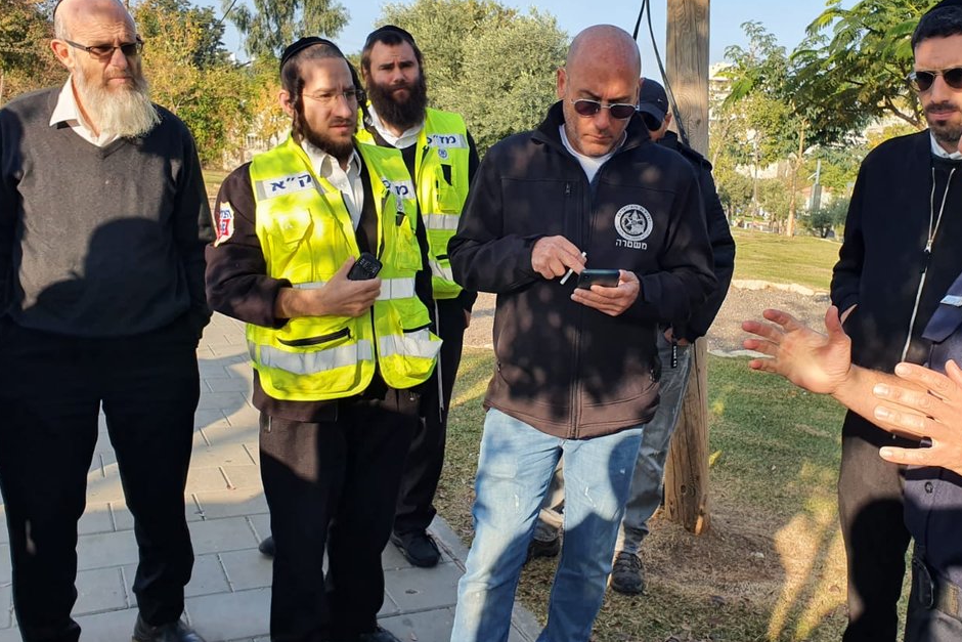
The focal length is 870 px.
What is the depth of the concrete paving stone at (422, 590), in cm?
407.8
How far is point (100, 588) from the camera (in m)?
3.822
